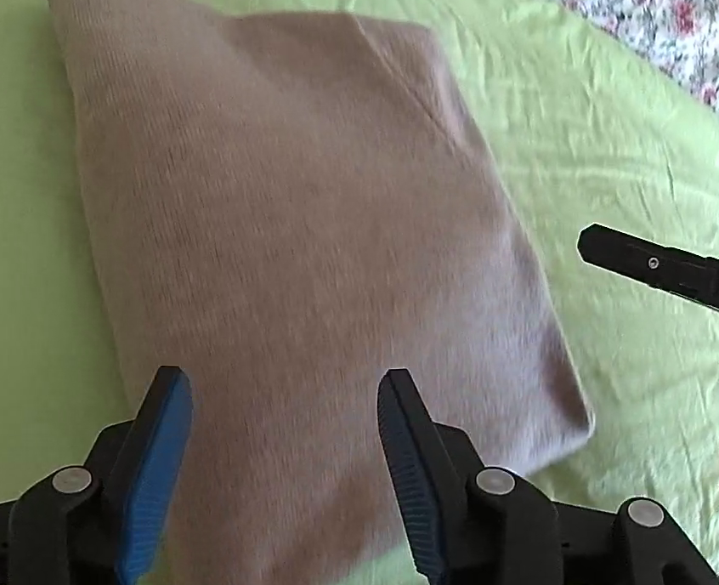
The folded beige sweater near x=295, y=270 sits 20.0 cm from the camera.
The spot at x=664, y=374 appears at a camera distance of 40.4 cm.
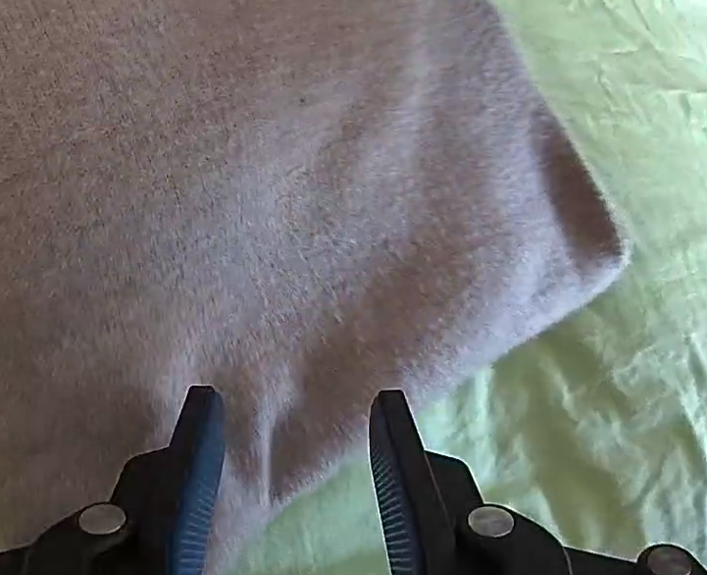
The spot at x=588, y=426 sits 25.4 cm from the camera.
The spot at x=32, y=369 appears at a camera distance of 12.8 cm.
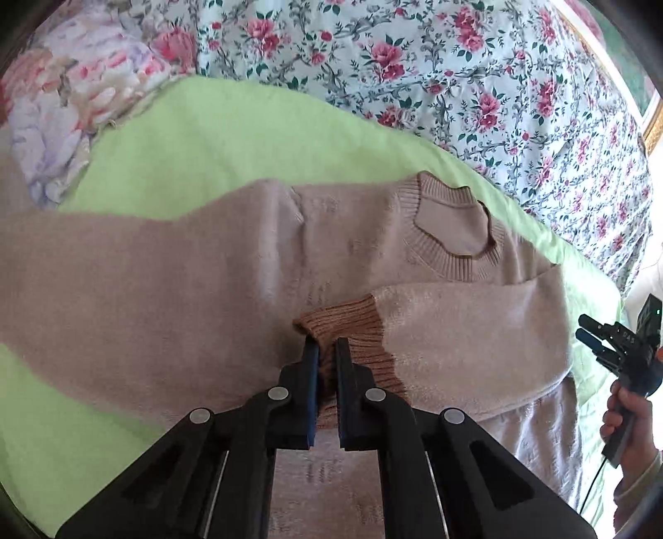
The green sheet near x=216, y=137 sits 20.2 cm from the camera.
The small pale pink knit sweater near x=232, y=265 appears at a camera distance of 14.7 cm.
